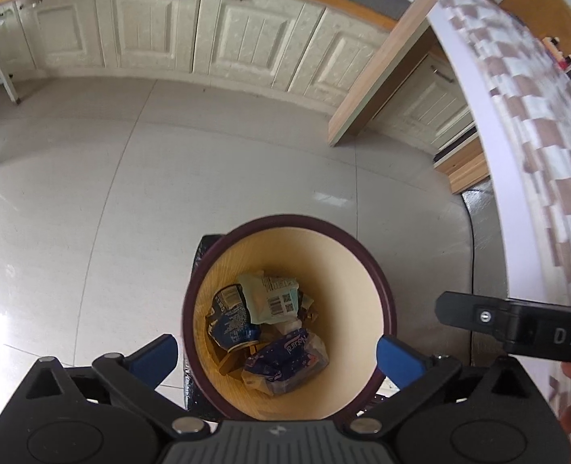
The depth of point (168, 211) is 808 millimetres.
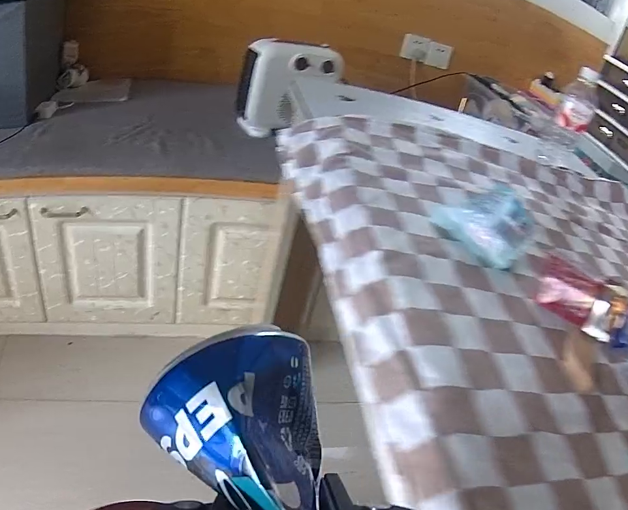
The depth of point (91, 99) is 1153 millimetres.
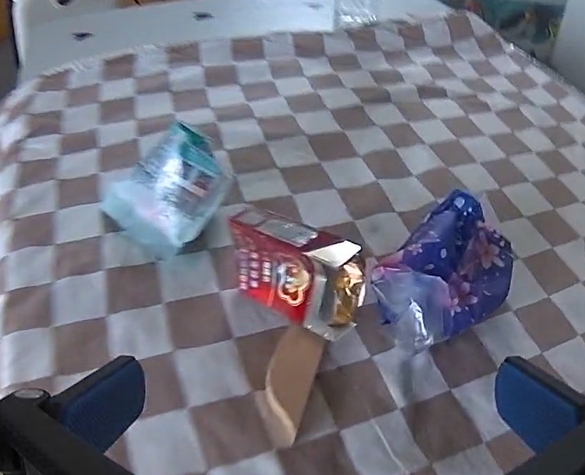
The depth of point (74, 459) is 73 millimetres.
